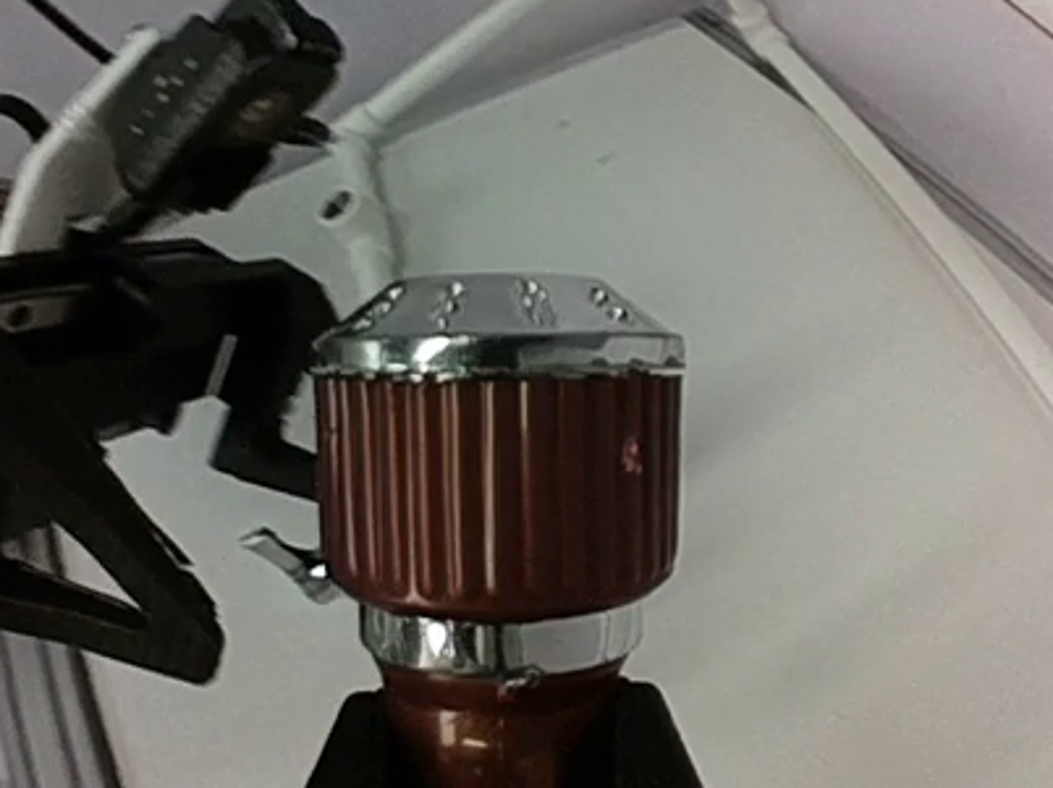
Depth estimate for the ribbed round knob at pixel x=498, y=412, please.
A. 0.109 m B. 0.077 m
B. 0.077 m
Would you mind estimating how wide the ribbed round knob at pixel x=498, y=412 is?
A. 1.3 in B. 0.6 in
A. 1.3 in
